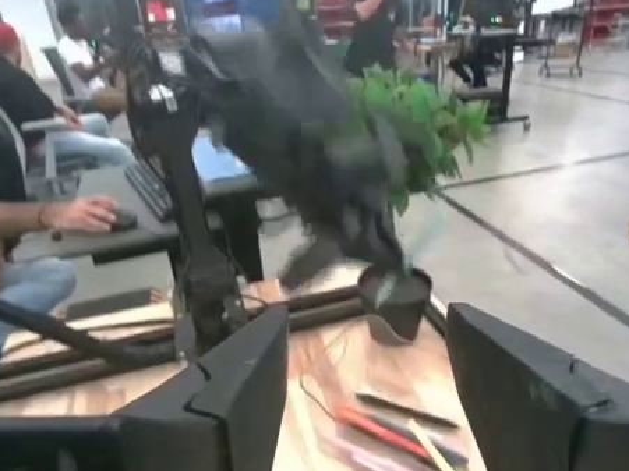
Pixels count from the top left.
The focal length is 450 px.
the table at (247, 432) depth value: 69 millimeters
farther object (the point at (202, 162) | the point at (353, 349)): The point at (202, 162)
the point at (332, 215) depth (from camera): 362 millimeters
